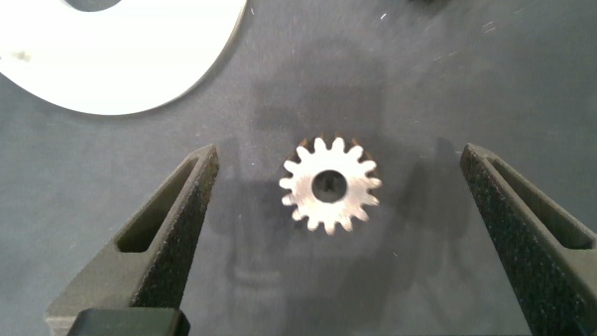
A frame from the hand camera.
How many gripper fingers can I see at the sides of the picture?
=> There are two gripper fingers in view.
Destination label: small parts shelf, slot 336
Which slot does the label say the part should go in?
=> The label says slot 336.
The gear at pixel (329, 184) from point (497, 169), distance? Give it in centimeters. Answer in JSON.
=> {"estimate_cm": 6.6}
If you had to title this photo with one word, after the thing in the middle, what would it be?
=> Gear
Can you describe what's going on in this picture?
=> A small, pale toothed gear with a hole in its middle lies on a dark, slightly shiny surface. Dark gripper fingers reach in from the left and right. Part of a round white object with a dark hole shows at the top left.
